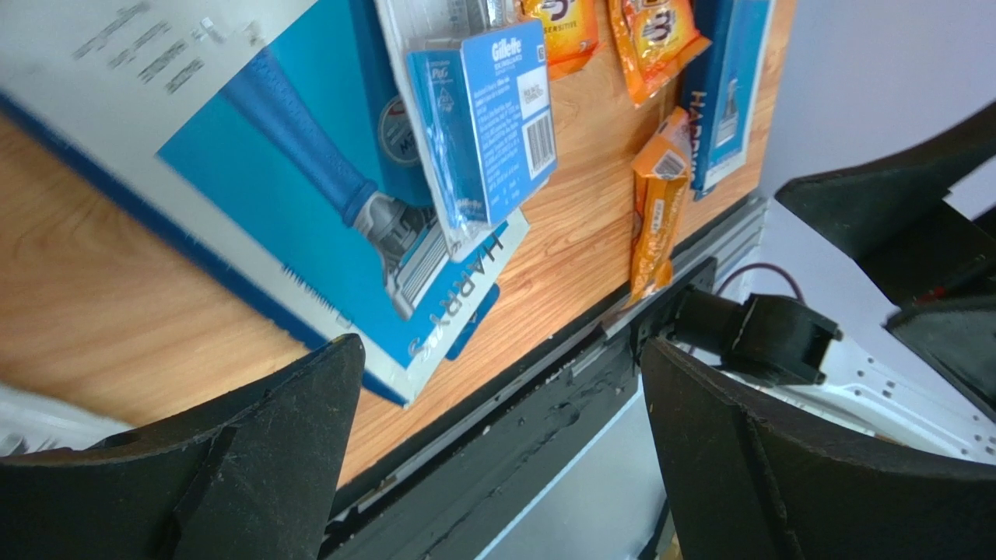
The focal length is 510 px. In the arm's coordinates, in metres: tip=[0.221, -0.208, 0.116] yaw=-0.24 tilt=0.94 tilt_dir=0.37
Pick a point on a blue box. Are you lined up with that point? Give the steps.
Blue box: at (478, 78)
Going straight down, the gripper lands at: (354, 280)
Offset right in the image ≈ 0.042 m
Offset up in the image ≈ 0.074 m
Image right, in the arm's axes = (cos(yaw), sin(yaw)) = (cos(-0.24), sin(-0.24)) = (0.971, -0.238)
Image up, in the arm's axes = (-sin(yaw), cos(yaw)) = (0.238, 0.971)
Move = offset right × image right + offset up × image up = 0.042 × (0.971, -0.238) + 0.074 × (0.238, 0.971) = (0.058, 0.062) m
Goal = tip + move = (0.221, -0.208) + (0.058, 0.062) = (0.279, -0.146) m
Distance to move = √(0.058² + 0.062²) = 0.085 m
Lined up (within 0.02 m)? 0.085 ≥ 0.02, so no
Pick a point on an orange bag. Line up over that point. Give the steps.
Orange bag: at (655, 32)
Going straight down, the gripper lands at: (354, 280)
Offset right in the image ≈ 0.246 m
Offset up in the image ≈ 0.104 m
Image right, in the arm's axes = (cos(yaw), sin(yaw)) = (cos(-0.24), sin(-0.24)) = (0.971, -0.238)
Image up, in the arm's axes = (-sin(yaw), cos(yaw)) = (0.238, 0.971)
Move = offset right × image right + offset up × image up = 0.246 × (0.971, -0.238) + 0.104 × (0.238, 0.971) = (0.264, 0.042) m
Goal = tip + move = (0.221, -0.208) + (0.264, 0.042) = (0.485, -0.166) m
Distance to move = √(0.264² + 0.042²) = 0.267 m
Lined up before moving (within 0.02 m)? 0.267 ≥ 0.02, so no
